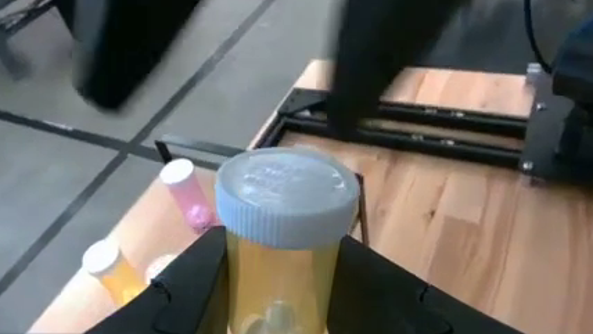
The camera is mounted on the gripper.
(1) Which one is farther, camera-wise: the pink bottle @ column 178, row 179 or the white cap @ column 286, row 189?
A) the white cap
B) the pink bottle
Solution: B) the pink bottle
